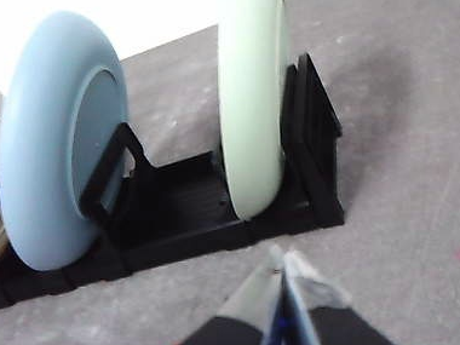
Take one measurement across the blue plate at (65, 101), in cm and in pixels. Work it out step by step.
Physical size: about 18.3 cm
Edges: (26, 263), (88, 20)
Size in the image = sqrt((88 - 26)^2 + (263 - 20)^2) = 251 px
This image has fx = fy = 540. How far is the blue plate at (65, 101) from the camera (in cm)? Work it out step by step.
Depth = focal length * physical size / size in the image = 540 * 18.3 / 251 = 39.4 cm
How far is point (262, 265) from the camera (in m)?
0.12
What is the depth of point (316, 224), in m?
0.39
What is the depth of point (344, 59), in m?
0.56
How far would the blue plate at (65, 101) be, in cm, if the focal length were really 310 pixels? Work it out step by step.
Depth = focal length * physical size / size in the image = 310 * 18.3 / 251 = 22.6 cm
